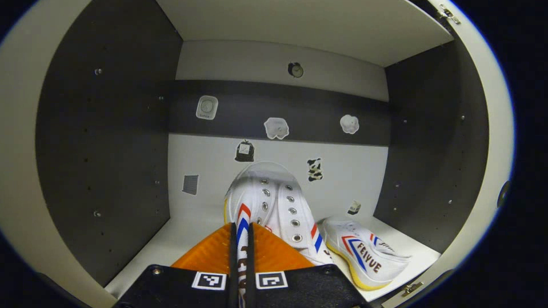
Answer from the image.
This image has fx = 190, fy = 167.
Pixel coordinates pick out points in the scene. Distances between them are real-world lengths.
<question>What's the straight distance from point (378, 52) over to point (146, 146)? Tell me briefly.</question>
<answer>It's about 51.5 cm.</answer>
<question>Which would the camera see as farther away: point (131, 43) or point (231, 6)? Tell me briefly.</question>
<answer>The more distant is point (231, 6).</answer>
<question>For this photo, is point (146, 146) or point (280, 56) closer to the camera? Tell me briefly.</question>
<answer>Point (146, 146).</answer>
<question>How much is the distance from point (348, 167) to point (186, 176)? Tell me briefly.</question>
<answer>33.1 cm</answer>
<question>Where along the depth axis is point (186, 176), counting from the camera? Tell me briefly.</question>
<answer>I'd estimate 31.6 cm.</answer>
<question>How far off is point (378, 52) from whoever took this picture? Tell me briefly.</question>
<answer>30.8 cm from the camera.</answer>
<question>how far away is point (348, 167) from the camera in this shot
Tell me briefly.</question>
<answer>About 36.8 cm.</answer>
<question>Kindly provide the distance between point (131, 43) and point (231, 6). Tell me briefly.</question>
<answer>18.0 cm</answer>
